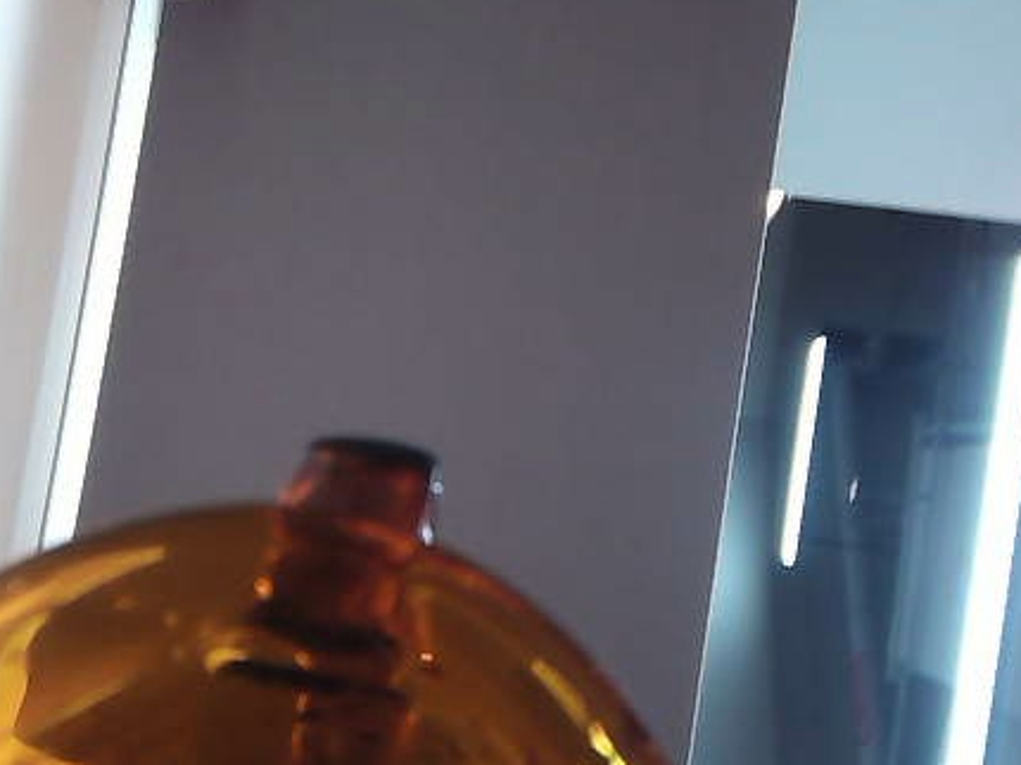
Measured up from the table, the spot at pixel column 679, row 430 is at 31.8 centimetres.
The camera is 25.1 centimetres above the table.
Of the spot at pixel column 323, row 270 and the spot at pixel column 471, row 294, the spot at pixel column 323, row 270 is lower.
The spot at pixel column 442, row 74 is 17.8 centimetres above the table.
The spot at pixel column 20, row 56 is 0.0 centimetres above the table.
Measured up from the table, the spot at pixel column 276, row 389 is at 11.8 centimetres.
